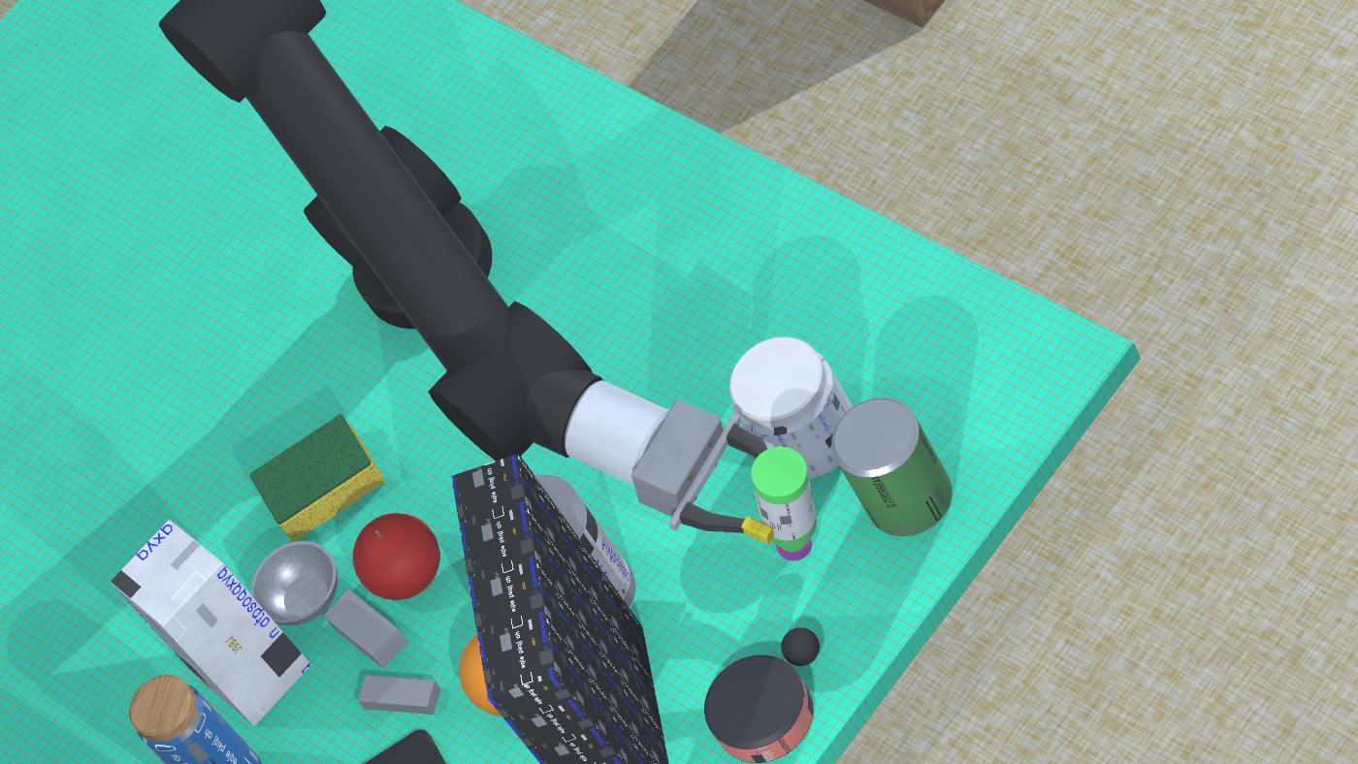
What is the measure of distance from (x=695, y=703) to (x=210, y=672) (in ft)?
1.345

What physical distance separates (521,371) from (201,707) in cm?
38.2

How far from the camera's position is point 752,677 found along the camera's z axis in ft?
11.013

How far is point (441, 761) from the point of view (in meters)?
3.445

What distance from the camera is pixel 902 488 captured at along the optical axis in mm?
3353

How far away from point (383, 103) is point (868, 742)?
92.2cm

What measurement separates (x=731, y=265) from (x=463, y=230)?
9.95 inches

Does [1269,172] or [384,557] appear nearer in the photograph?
[384,557]

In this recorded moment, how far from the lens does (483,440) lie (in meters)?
3.429

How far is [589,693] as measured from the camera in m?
3.184

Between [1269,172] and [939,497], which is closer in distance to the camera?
[939,497]

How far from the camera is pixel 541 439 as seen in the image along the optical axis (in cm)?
341.1

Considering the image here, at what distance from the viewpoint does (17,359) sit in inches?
150.89

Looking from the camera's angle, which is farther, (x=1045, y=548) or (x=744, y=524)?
(x=1045, y=548)

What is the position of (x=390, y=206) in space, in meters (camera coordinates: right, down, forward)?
(-0.238, -0.145, 3.406)

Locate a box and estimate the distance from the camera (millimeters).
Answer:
[553,627], 3139 millimeters

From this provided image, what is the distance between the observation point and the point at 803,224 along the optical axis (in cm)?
361.8

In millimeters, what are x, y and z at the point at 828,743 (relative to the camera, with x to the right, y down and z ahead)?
(122, 293, 3344)
